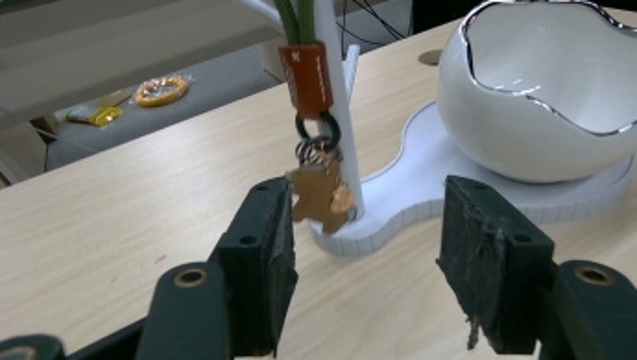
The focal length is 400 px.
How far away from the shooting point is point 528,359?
19.0 centimetres

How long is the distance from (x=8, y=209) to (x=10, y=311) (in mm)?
146

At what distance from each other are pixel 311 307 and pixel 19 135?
1.83 meters

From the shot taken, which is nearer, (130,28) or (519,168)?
(519,168)

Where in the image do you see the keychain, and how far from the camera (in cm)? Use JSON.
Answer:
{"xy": [316, 156], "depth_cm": 21.8}

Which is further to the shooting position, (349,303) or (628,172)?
(628,172)

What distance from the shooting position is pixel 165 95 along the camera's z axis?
6.785 feet

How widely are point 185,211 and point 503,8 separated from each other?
27.1 centimetres

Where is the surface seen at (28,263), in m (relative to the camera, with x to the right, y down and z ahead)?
(-0.217, 0.062, 0.310)

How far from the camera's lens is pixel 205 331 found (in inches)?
2.25

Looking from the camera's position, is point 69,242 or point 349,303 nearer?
point 349,303

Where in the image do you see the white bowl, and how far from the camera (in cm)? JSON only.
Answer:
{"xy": [556, 87], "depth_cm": 28.5}

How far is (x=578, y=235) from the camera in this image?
0.24m

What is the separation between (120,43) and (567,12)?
141.6 cm

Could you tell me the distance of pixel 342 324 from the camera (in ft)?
0.73

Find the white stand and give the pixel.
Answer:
(464, 174)

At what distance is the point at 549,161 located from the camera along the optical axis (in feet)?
0.72

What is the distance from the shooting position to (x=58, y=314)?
0.26 m

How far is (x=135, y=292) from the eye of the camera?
0.27 metres

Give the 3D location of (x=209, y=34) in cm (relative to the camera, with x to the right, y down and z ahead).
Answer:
(-39.4, -53.1, 147.4)
